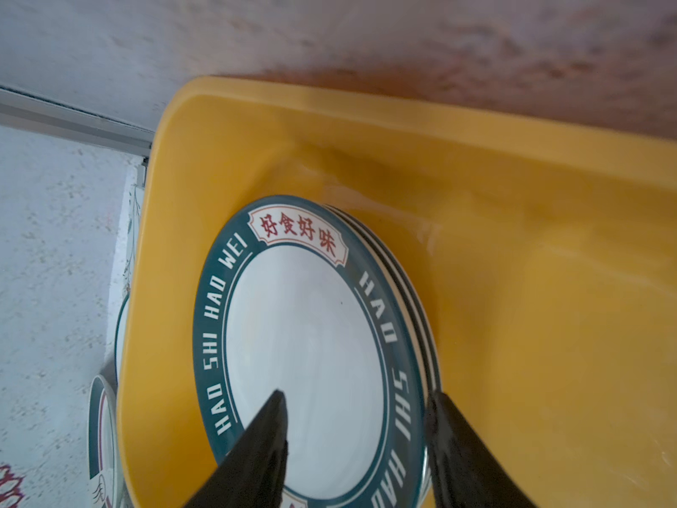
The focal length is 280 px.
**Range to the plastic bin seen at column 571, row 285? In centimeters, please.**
10.3 cm

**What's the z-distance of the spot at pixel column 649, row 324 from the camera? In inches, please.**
3.6 in

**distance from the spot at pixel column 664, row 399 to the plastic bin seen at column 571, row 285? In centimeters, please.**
4.3 cm

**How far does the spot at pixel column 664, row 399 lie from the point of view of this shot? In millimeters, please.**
89 mm

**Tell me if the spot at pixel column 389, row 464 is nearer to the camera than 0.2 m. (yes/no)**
Yes

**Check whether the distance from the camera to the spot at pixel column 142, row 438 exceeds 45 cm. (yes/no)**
No

